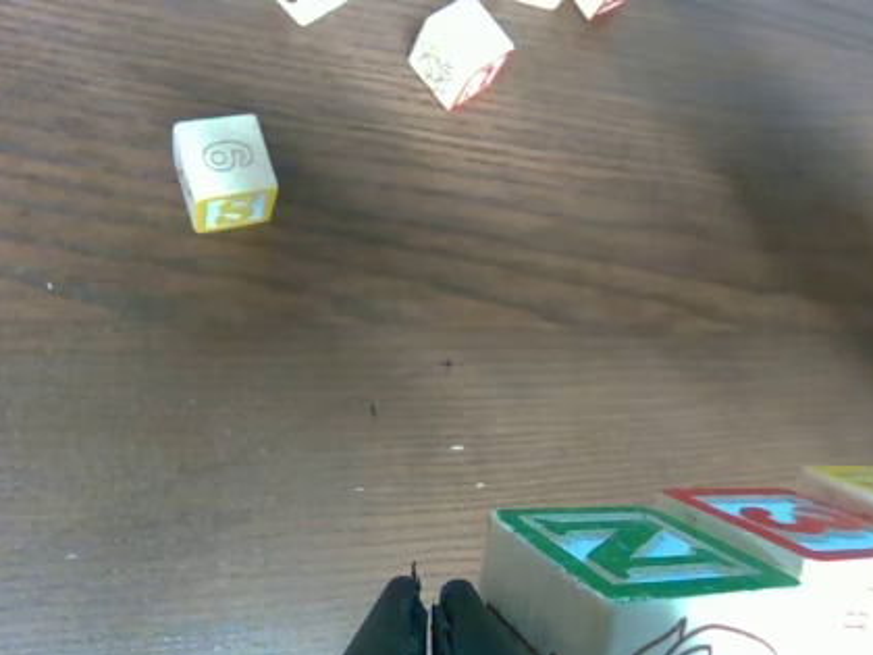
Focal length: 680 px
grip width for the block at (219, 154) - 3.2 centimetres.
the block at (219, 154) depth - 24.1 centimetres.
